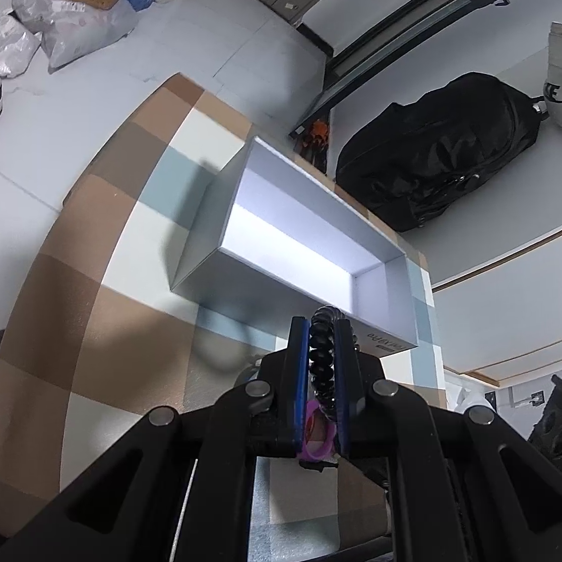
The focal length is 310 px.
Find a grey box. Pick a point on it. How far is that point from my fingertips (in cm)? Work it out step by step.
Where the fingertips would meet: at (317, 333), depth: about 13.1 cm
Grey box: at (275, 246), depth: about 25.6 cm
Ahead = object depth - fingertip depth = 25.6 - 13.1 = 12.5 cm
Right of the fingertips: about -3.5 cm
Down from the fingertips: about -4.0 cm
Distance = sqrt(ahead^2 + right^2 + down^2) = sqrt(12.5^2 + (-3.5)^2 + (-4.0)^2) = 13.6 cm
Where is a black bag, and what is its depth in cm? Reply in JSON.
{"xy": [426, 153], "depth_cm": 52.4}
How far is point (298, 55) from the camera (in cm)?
166.4
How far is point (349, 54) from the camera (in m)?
1.823
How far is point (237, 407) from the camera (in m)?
0.065
